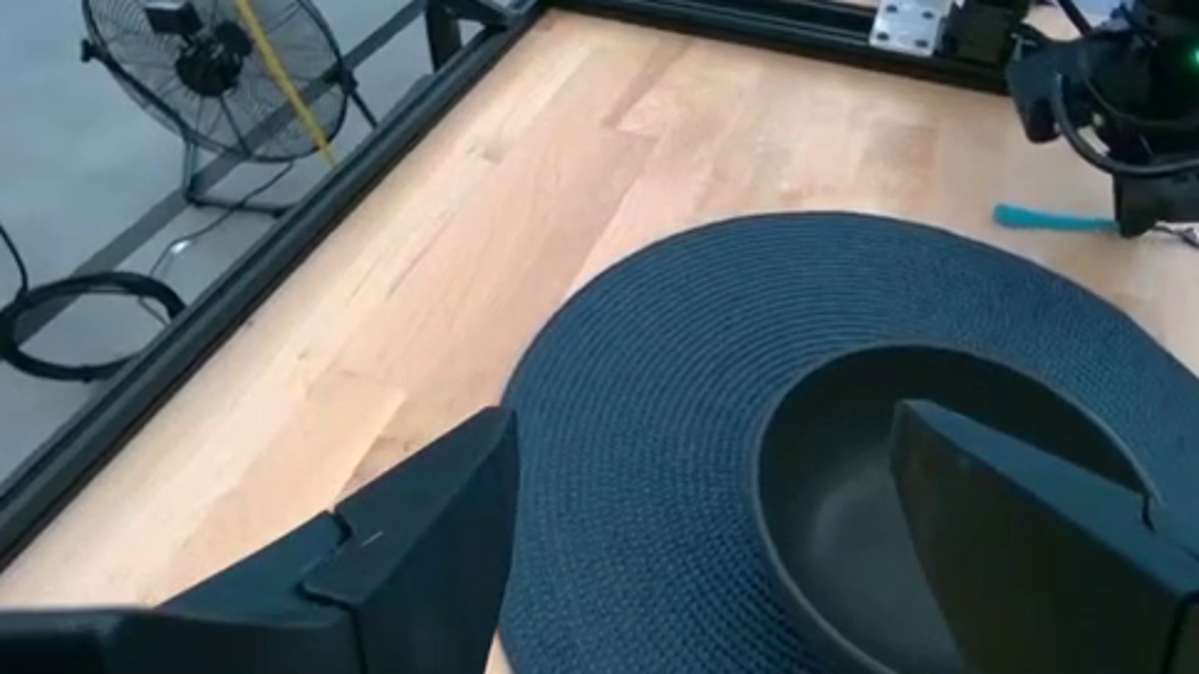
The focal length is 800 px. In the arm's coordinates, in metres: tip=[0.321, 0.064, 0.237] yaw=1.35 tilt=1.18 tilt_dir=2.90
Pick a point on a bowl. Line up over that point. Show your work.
Bowl: pixel (848, 514)
Spot straight below the gripper: below the picture
Gap right in the picture: about 0.097 m
Gap up in the picture: about 0.128 m
Picture right, in the arm's axes = (cos(yaw), sin(yaw)) = (cos(1.35), sin(1.35)) = (0.219, 0.976)
Picture up, in the arm's axes = (-sin(yaw), cos(yaw)) = (-0.976, 0.219)
Move = gap right * picture right + gap up * picture up = 0.097 * (0.219, 0.976) + 0.128 * (-0.976, 0.219) = (-0.104, 0.123) m
New position = tip + move = (0.321, 0.064) + (-0.104, 0.123) = (0.217, 0.187) m
Distance to move = sqrt((-0.104)^2 + 0.123^2) = 0.161 m
Lined up already (within 0.02 m)? 0.161 >= 0.02, so no
